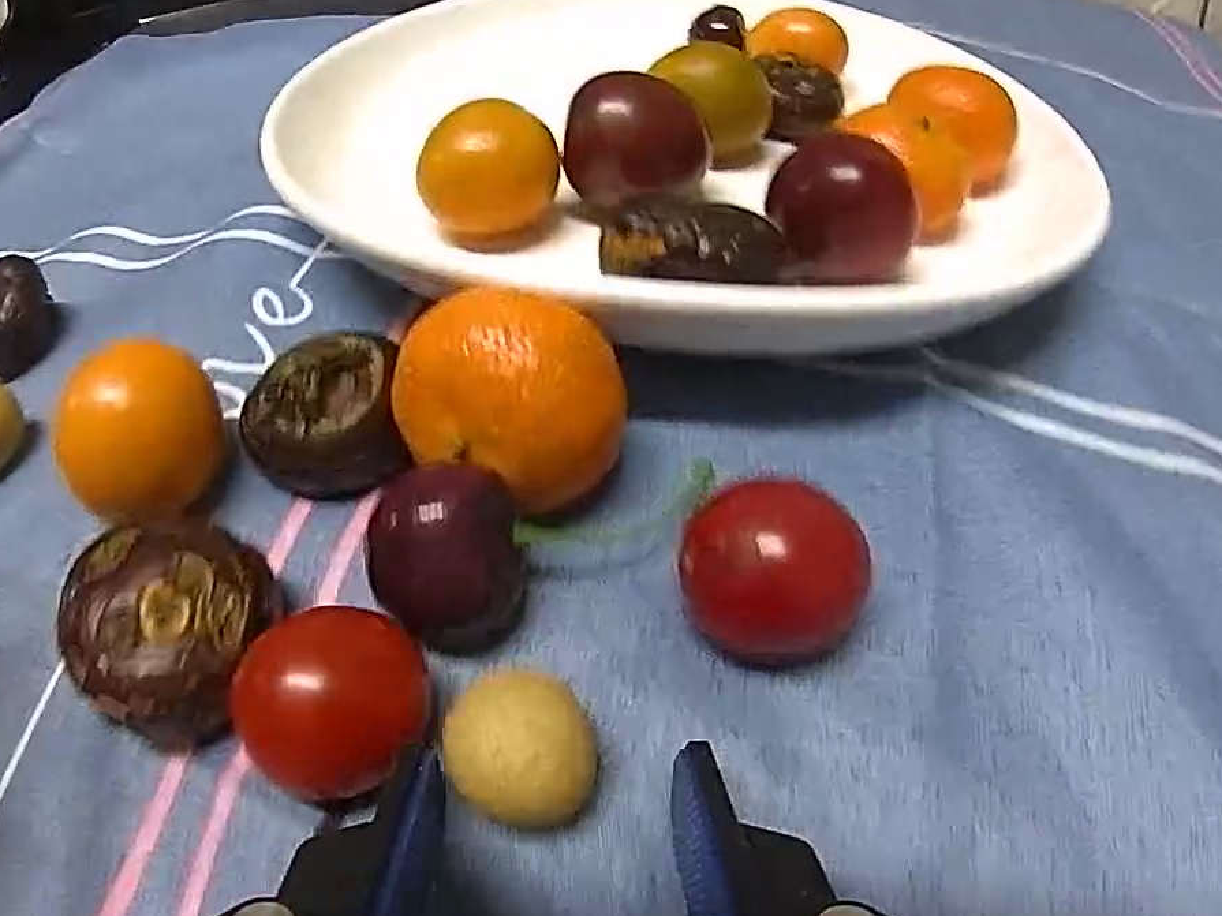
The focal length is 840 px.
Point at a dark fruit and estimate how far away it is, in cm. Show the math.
Pixel: (443, 557)
Edge pixels: (433, 465), (457, 653)
Span in the image = √((457 − 433)² + (653 − 465)²) = 190 px
Actual span ≈ 3.1 cm
Depth = focal length × actual span / span in the image = 840 × 3.1 / 190 = 13.7 cm
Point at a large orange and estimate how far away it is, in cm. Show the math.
Pixel: (511, 385)
Edge pixels: (403, 340), (620, 446)
Span in the image = √((620 − 403)² + (446 − 340)²) = 242 px
Actual span ≈ 4.4 cm
Depth = focal length × actual span / span in the image = 840 × 4.4 / 242 = 15.3 cm
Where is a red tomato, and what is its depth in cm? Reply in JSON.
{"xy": [329, 694], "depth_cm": 11.5}
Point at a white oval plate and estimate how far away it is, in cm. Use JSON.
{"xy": [351, 120], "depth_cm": 24.5}
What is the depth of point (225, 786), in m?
0.13
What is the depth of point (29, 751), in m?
0.13
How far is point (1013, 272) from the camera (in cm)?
15.2
